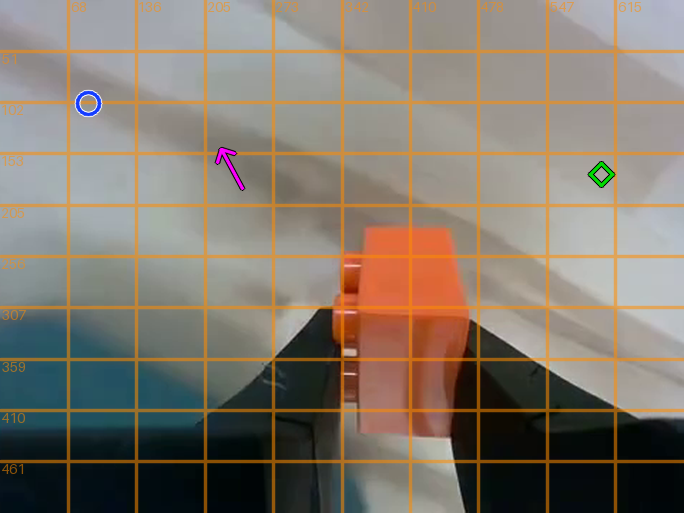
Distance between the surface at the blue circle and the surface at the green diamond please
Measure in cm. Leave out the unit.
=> 18.1
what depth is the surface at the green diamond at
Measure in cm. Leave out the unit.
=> 16.0
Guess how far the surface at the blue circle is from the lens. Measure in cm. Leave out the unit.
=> 16.2
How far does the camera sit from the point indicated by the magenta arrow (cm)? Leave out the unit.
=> 16.5
